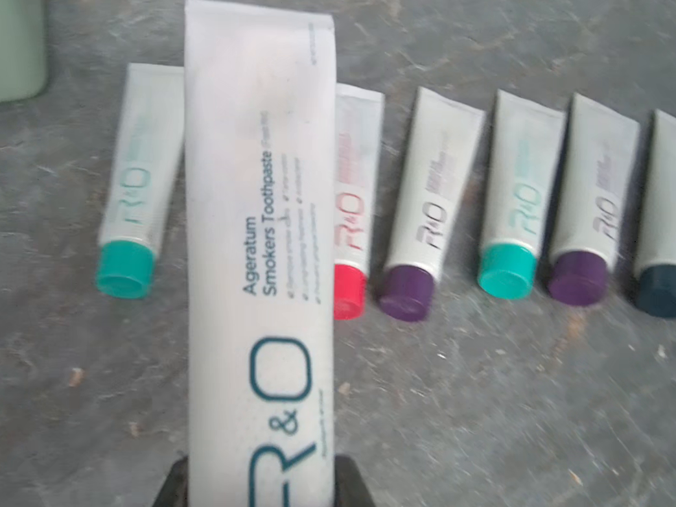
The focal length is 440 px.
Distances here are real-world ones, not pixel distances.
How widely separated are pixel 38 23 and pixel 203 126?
23.7cm

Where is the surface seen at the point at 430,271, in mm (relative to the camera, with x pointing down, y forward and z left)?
(9, 249, -47)

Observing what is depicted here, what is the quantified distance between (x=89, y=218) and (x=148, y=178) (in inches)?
1.69

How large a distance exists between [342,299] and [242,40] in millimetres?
149

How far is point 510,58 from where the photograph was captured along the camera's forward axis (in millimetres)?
372

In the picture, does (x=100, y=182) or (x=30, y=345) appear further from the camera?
(x=100, y=182)

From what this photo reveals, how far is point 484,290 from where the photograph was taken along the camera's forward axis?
285 mm

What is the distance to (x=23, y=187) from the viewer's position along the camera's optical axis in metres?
0.227

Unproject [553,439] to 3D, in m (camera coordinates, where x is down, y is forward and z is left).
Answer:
(0.093, 0.260, -0.112)

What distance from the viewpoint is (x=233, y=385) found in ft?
0.252

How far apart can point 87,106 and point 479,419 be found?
0.293 metres

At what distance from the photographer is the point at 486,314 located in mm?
279

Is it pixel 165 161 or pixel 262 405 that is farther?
pixel 165 161

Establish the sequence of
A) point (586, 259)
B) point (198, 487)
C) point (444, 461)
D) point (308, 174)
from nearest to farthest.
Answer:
point (198, 487)
point (308, 174)
point (444, 461)
point (586, 259)

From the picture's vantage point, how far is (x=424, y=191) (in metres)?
0.273

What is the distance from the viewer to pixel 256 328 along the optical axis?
0.080 m

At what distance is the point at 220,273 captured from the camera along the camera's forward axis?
0.082 metres

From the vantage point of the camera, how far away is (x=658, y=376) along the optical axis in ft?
0.962

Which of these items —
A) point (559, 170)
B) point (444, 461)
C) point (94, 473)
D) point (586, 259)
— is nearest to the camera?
point (94, 473)

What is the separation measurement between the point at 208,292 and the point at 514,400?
227 mm

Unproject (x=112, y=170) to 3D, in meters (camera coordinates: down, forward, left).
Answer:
(-0.048, 0.246, 0.138)

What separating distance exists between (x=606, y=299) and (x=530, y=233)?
0.242 feet

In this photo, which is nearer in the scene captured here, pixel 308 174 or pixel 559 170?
pixel 308 174
